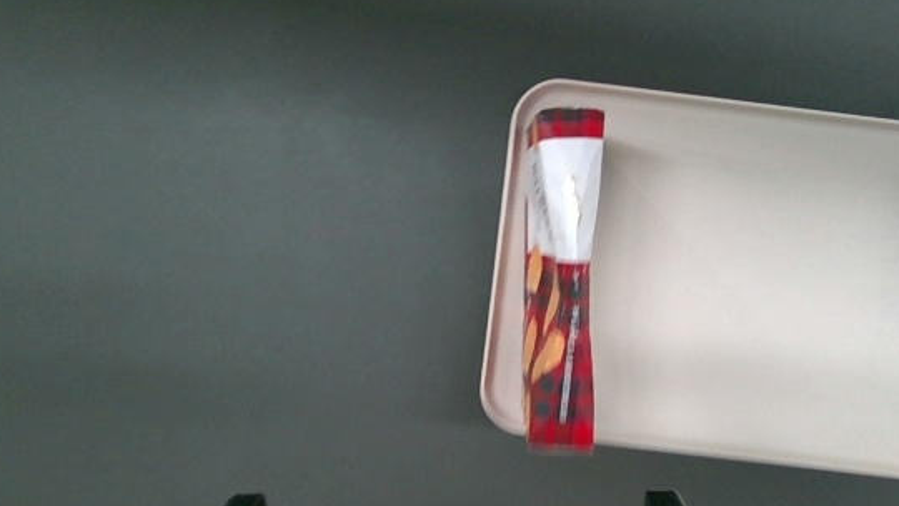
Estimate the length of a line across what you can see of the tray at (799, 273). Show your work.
Physical size ≈ 26.6 cm
Edges: (730, 458), (773, 107)
Size in pixels = √((773 - 730)² + (458 - 107)²) = 354 px
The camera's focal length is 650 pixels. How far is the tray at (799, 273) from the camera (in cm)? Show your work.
Distance = focal length × physical size / size in pixels = 650 × 26.6 / 354 = 48.8 cm
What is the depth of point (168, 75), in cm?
48.1
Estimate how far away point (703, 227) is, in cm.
48.0
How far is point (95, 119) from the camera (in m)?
0.486
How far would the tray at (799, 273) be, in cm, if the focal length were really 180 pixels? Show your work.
Distance = focal length × physical size / size in pixels = 180 × 26.6 / 354 = 13.5 cm
